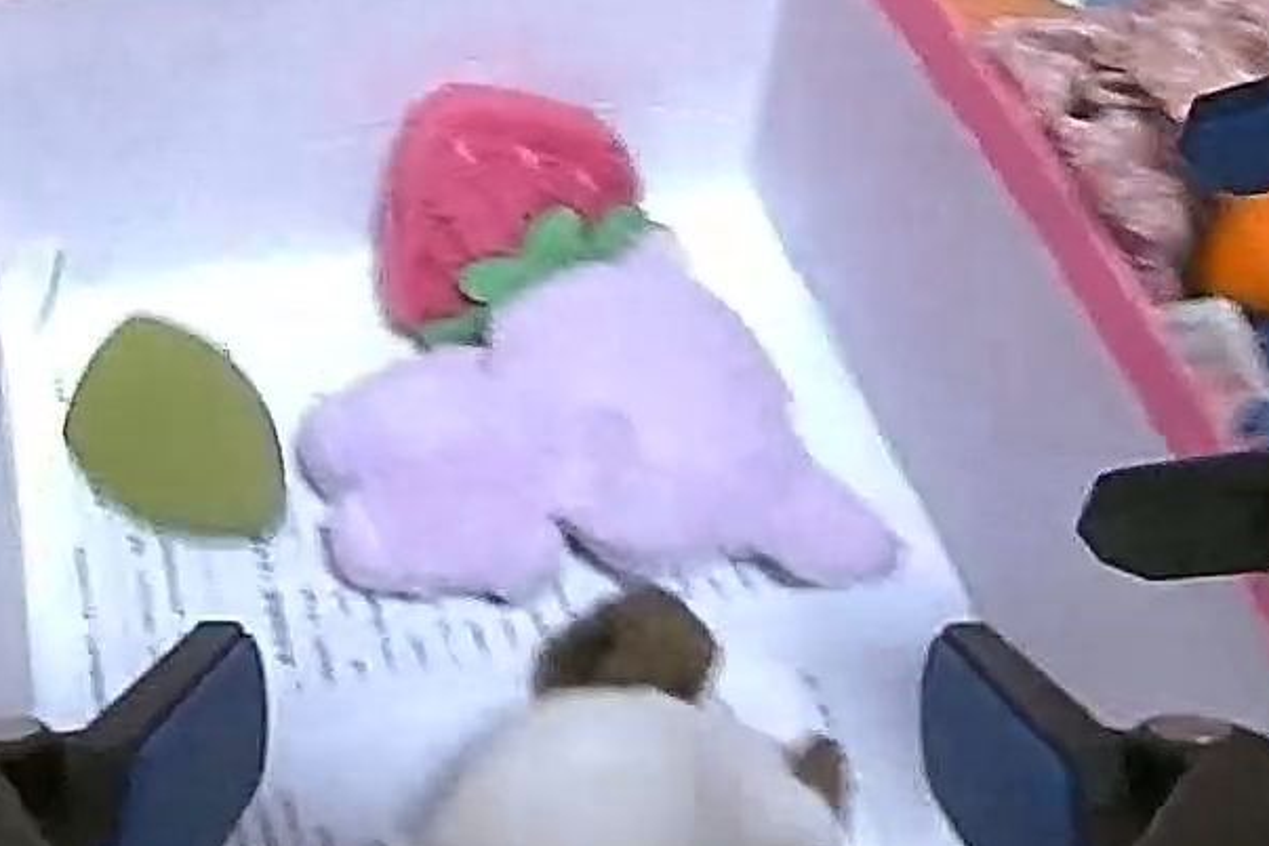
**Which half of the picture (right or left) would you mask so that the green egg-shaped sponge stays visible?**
right

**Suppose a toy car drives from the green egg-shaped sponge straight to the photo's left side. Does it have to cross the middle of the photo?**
no

